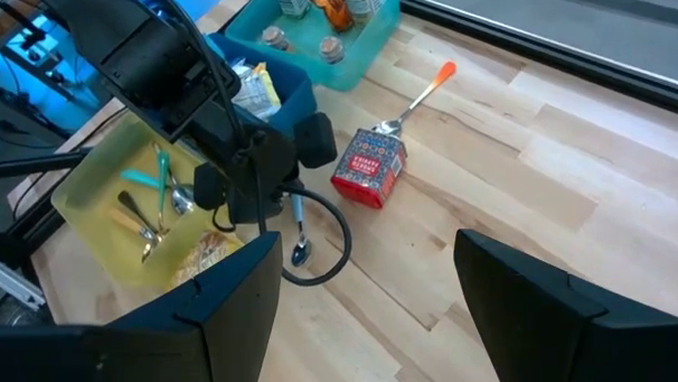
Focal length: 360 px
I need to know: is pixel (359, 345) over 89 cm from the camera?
no

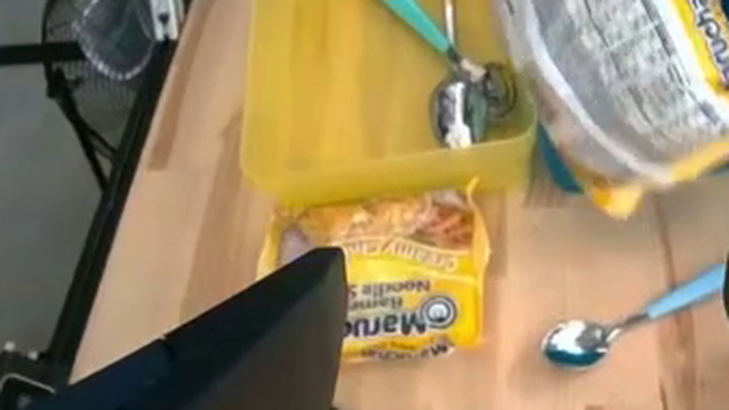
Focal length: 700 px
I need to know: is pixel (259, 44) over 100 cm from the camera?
no

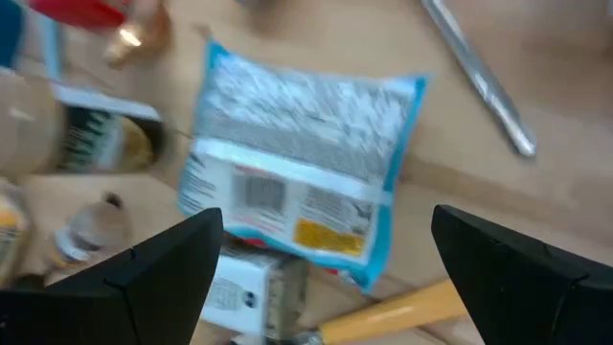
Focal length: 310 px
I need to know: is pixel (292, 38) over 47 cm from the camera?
no

